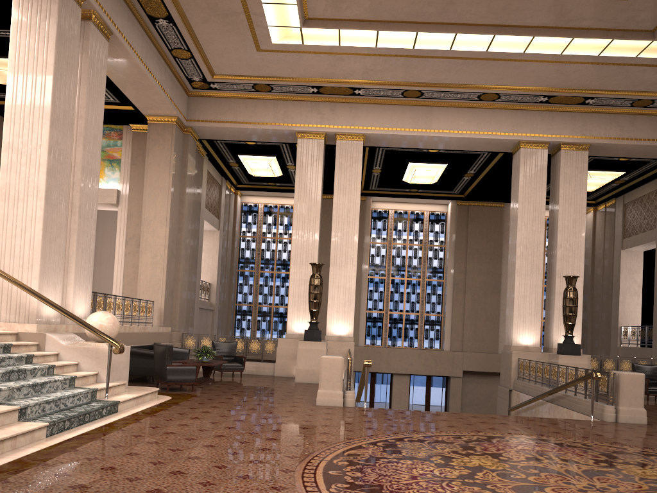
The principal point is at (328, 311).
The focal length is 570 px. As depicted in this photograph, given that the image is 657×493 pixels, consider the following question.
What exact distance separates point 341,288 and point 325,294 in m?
6.73

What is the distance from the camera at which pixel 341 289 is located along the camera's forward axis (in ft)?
47.9

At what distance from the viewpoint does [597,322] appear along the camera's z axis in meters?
20.5

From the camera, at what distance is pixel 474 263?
2120cm

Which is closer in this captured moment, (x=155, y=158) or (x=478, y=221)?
(x=155, y=158)

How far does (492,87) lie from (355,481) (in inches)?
466

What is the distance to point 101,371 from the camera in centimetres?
818

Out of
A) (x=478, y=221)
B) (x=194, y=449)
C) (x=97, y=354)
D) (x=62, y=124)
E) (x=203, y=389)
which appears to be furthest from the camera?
(x=478, y=221)

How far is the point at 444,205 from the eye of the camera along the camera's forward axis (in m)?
21.9

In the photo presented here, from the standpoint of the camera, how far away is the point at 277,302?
2202cm

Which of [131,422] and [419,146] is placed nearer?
[131,422]

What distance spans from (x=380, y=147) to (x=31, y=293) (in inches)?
417

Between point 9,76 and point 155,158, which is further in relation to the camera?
point 155,158

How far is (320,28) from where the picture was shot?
37.5 feet

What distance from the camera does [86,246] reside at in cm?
971

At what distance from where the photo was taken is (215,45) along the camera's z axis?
12353 mm

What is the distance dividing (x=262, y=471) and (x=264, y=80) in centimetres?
1145

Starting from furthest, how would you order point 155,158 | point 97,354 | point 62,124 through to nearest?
1. point 155,158
2. point 62,124
3. point 97,354

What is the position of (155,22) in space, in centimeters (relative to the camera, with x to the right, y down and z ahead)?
(-348, -581, 1137)

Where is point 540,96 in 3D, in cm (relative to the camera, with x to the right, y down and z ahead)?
(520, -527, 1387)

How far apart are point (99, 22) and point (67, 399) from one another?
267 inches

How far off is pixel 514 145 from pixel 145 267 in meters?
10.0

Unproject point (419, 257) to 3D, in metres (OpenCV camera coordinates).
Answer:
(3.55, -2.11, 21.93)
